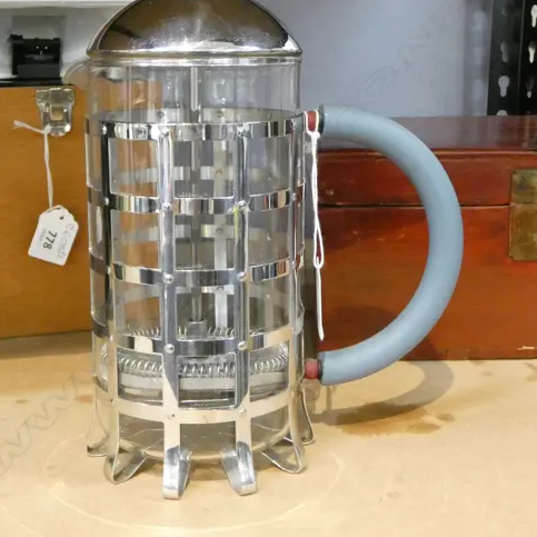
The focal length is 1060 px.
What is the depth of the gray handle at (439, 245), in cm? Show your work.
Endpoints: (353, 108), (349, 382)
Physical span ≈ 12.9 cm
Span in pixels = √((353 - 349)² + (382 - 108)²) = 274 px
Distance = focal length × physical span / span in pixels = 1060 × 12.9 / 274 = 49.9 cm
